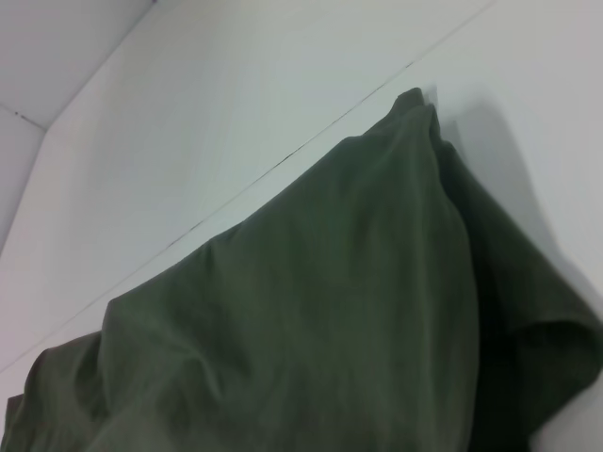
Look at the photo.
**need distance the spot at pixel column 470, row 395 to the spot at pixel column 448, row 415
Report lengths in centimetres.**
1.2cm

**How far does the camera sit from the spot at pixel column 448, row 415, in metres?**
0.226m

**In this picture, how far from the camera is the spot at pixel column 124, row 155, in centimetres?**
74.6cm

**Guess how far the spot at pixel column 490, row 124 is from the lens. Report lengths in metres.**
0.301m

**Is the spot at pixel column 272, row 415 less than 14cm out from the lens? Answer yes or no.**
no

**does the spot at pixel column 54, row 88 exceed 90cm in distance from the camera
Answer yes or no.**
yes

